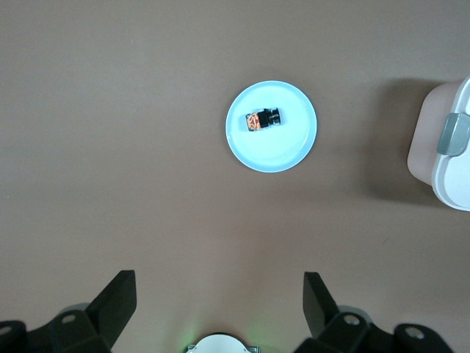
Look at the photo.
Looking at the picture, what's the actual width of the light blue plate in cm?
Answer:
18.6cm
